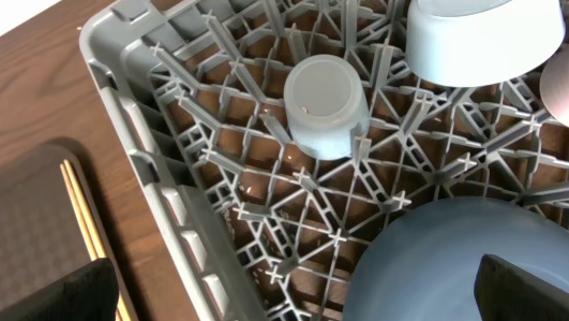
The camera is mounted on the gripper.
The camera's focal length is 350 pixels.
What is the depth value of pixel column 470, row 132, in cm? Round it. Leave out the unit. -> 32
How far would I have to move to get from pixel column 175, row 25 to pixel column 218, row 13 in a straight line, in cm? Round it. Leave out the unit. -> 5
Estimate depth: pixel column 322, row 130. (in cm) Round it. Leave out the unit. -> 25
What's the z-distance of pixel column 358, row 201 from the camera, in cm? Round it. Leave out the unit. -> 32
